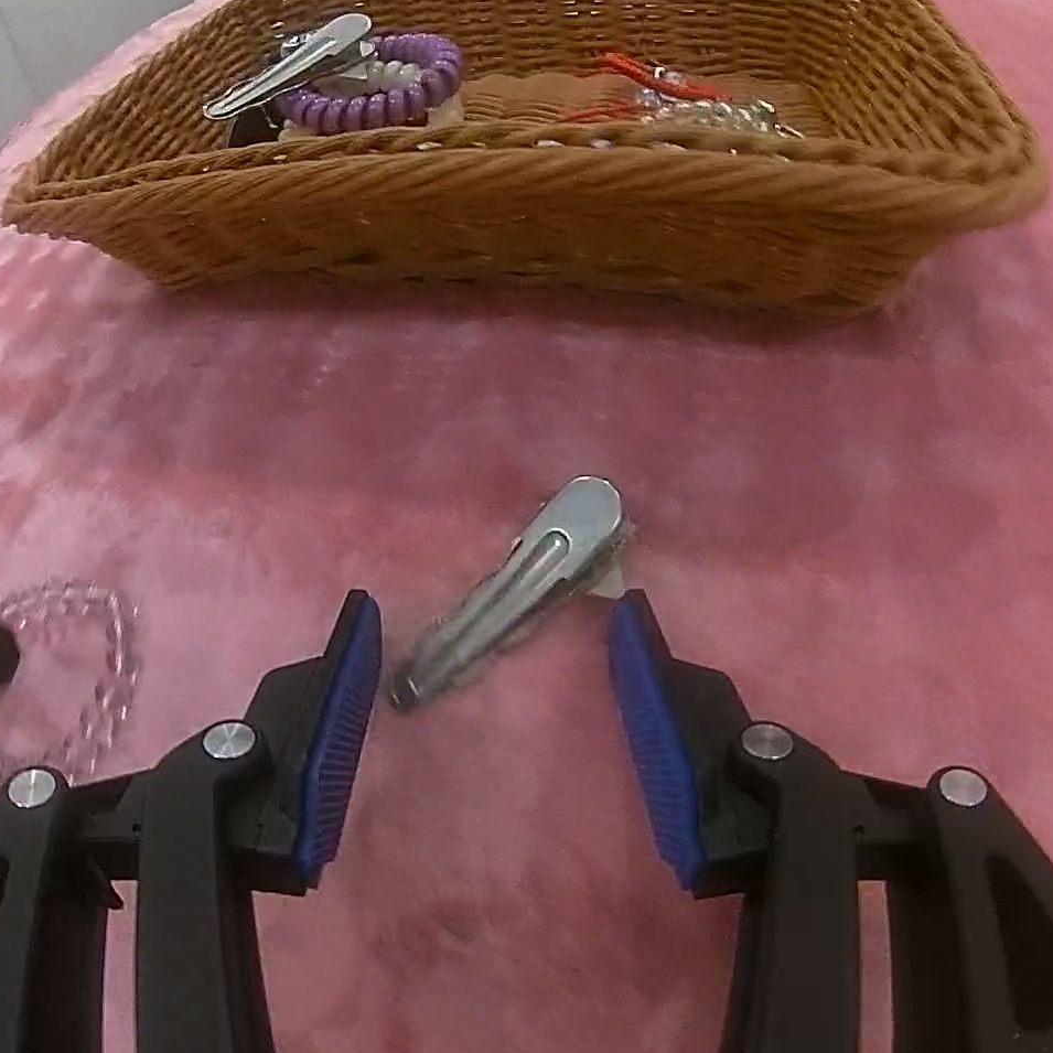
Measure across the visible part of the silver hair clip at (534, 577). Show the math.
Actual size ≈ 5.8 cm
Edges: (393, 706), (622, 498)
Size in the image = √((622 − 393)² + (706 − 498)²) = 309 px
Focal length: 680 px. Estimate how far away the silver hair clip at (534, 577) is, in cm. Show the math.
Depth = focal length × actual size / size in the image = 680 × 5.8 / 309 = 12.8 cm
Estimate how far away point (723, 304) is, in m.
0.159
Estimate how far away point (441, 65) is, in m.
0.161
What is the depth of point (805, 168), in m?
0.099
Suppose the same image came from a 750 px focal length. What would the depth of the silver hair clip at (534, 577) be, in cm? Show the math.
Depth = focal length × actual size / size in the image = 750 × 5.8 / 309 = 14.1 cm
